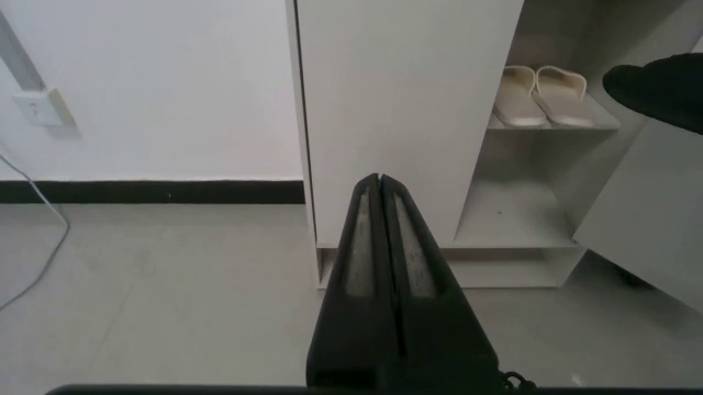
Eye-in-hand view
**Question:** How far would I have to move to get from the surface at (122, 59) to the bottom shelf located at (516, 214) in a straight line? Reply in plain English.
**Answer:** Best guess: 75.1 centimeters.

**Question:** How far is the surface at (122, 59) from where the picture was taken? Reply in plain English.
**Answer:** About 62.6 centimeters from the camera.

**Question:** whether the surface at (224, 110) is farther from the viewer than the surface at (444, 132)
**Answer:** Yes

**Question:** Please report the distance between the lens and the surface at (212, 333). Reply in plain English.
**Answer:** Estimated at 61.3 centimeters.

